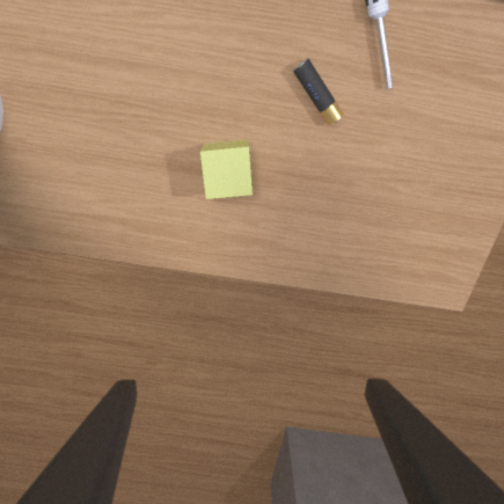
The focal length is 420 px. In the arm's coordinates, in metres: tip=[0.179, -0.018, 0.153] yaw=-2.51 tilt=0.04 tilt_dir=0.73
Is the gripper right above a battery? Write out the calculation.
Battery: at (318, 92)
Where the gripper would land: (244, 186)
Offset right in the image ≈ 0.055 m
Offset up in the image ≈ 0.067 m
Image right, in the arm's axes = (cos(yaw), sin(yaw)) = (cos(-2.51), sin(-2.51)) = (-0.807, -0.590)
Image up, in the arm's axes = (-sin(yaw), cos(yaw)) = (0.590, -0.807)
Move = offset right * image right + offset up * image up = 0.055 * (-0.807, -0.590) + 0.067 * (0.590, -0.807) = (-0.005, -0.087) m
New position = tip + move = (0.179, -0.018) + (-0.005, -0.087) = (0.174, -0.105) m
Length of the move = sqrt((-0.005)^2 + (-0.087)^2) = 0.087 m
Lined up (within 0.02 m)? 0.087 >= 0.02, so no
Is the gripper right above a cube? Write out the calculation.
Cube: at (226, 169)
Where the gripper would land: (244, 186)
Offset right in the image ≈ -0.013 m
Offset up in the image ≈ 0.013 m
Image right, in the arm's axes = (cos(yaw), sin(yaw)) = (cos(-2.51), sin(-2.51)) = (-0.807, -0.590)
Image up, in the arm's axes = (-sin(yaw), cos(yaw)) = (0.590, -0.807)
Move = offset right * image right + offset up * image up = -0.013 * (-0.807, -0.590) + 0.013 * (0.590, -0.807) = (0.018, -0.003) m
New position = tip + move = (0.179, -0.018) + (0.018, -0.003) = (0.197, -0.021) m
Length of the move = sqrt(0.018^2 + (-0.003)^2) = 0.018 m
Lined up (within 0.02 m)? 0.018 < 0.02, so yes
